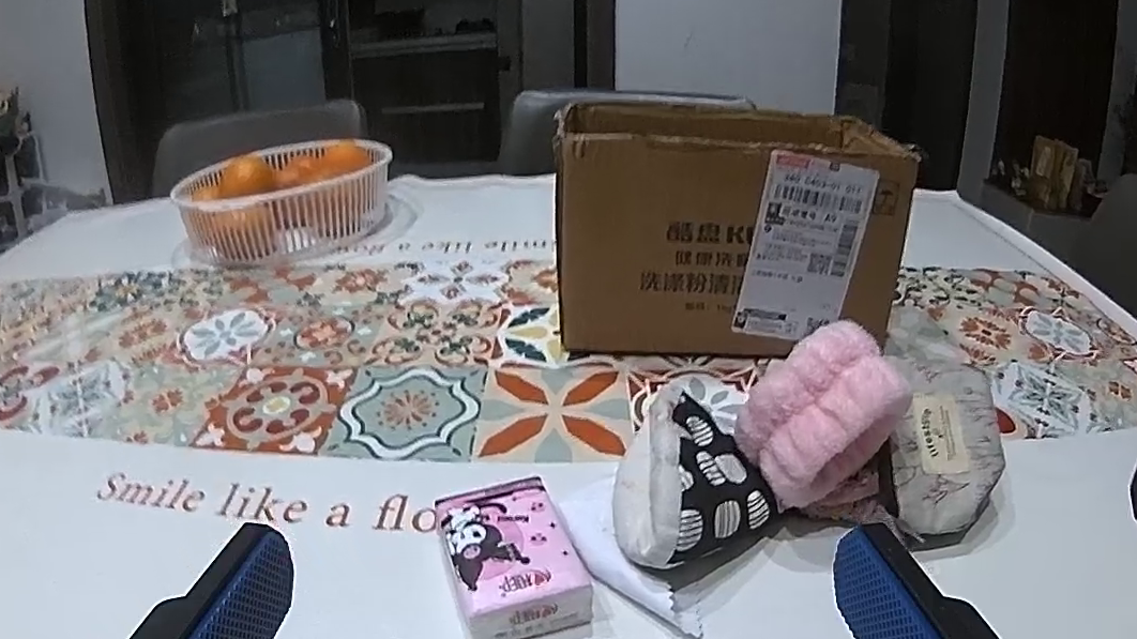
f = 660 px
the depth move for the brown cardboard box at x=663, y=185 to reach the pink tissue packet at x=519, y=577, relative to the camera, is closer
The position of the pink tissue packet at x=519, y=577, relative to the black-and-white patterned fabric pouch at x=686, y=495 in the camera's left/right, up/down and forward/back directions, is 6.8 cm left, 3.1 cm down and 1.2 cm back.
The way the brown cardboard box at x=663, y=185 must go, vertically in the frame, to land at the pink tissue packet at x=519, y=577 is down.
